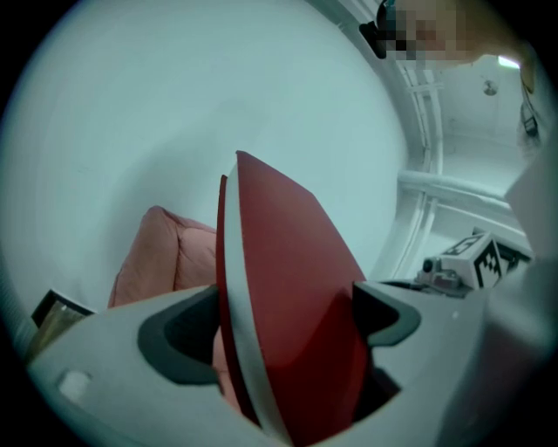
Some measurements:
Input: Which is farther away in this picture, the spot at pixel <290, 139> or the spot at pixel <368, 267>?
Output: the spot at pixel <368, 267>
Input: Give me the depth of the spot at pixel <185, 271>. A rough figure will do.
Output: ~34 centimetres
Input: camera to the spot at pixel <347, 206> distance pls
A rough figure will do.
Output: ~94 centimetres
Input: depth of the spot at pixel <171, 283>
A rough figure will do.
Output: ~31 centimetres
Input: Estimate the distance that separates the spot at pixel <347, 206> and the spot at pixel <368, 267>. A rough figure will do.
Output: ~120 centimetres
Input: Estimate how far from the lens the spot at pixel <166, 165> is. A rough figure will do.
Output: ~36 centimetres
